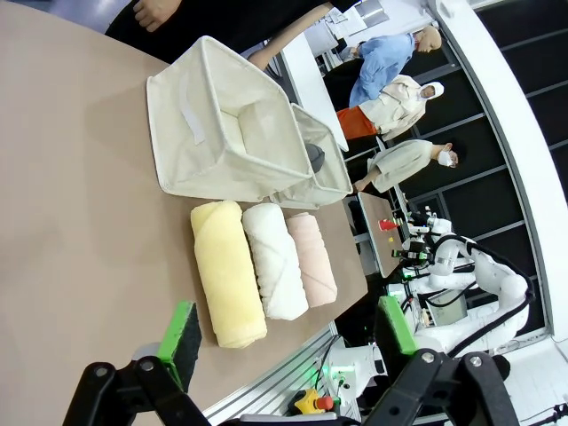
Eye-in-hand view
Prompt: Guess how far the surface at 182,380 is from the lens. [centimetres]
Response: 10.4 cm.

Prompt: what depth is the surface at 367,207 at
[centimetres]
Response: 221.9 cm.

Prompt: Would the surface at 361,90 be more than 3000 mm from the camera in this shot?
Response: No.

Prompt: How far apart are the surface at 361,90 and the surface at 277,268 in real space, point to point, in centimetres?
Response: 181.5 cm.

